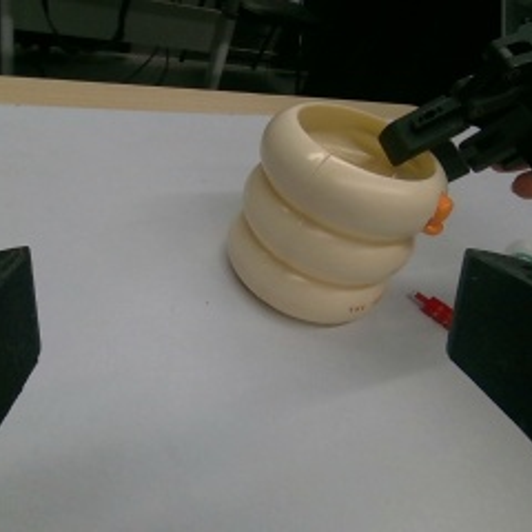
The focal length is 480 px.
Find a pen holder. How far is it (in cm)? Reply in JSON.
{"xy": [338, 207], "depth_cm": 22.9}
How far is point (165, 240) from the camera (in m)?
0.306
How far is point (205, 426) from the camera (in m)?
0.216
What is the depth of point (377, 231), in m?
0.234
